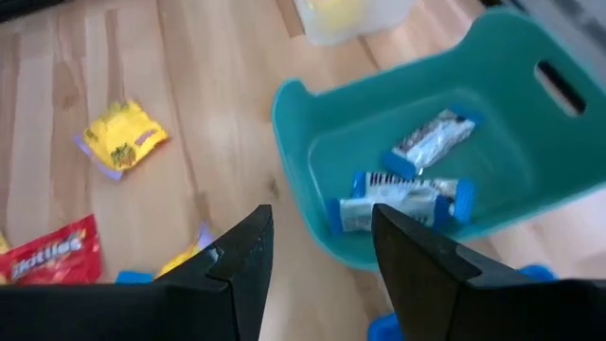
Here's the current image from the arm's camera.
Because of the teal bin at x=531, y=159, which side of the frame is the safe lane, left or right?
Left
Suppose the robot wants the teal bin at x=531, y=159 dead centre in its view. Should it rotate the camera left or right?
Right
